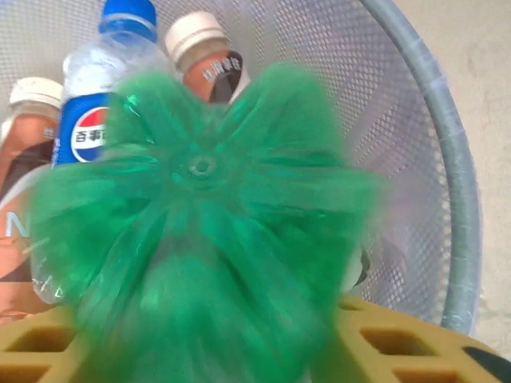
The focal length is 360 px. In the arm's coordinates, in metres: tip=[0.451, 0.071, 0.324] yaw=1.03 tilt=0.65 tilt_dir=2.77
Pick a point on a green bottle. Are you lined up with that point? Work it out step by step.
Green bottle: pixel (203, 224)
Going straight down, the gripper lands at: (221, 304)
Offset right in the picture ≈ 0.000 m
Offset up in the picture ≈ 0.020 m
Picture right, in the arm's axes = (cos(yaw), sin(yaw)) = (cos(1.03), sin(1.03)) = (0.515, 0.857)
Picture up, in the arm's axes = (-sin(yaw), cos(yaw)) = (-0.857, 0.515)
Move = offset right × picture right + offset up × picture up = 0.000 × (0.515, 0.857) + 0.020 × (-0.857, 0.515) = (-0.017, 0.010) m
New position = tip + move = (0.451, 0.071) + (-0.017, 0.010) = (0.434, 0.081) m
Distance to move = √((-0.017)² + 0.010²) = 0.01972 m
Lined up (within 0.02 m)? 0.01972 < 0.02, so yes
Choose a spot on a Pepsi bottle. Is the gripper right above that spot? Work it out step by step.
Pepsi bottle: pixel (94, 97)
Going straight down, the gripper lands at: (221, 304)
Offset right in the picture ≈ -0.061 m
Offset up in the picture ≈ 0.078 m
Picture right, in the arm's axes = (cos(yaw), sin(yaw)) = (cos(1.03), sin(1.03)) = (0.515, 0.857)
Picture up, in the arm's axes = (-sin(yaw), cos(yaw)) = (-0.857, 0.515)
Move = offset right × picture right + offset up × picture up = -0.061 × (0.515, 0.857) + 0.078 × (-0.857, 0.515) = (-0.098, -0.012) m
New position = tip + move = (0.451, 0.071) + (-0.098, -0.012) = (0.353, 0.059) m
Distance to move = √((-0.098)² + (-0.012)²) = 0.099 m
Lined up (within 0.02 m)? 0.099 ≥ 0.02, so no
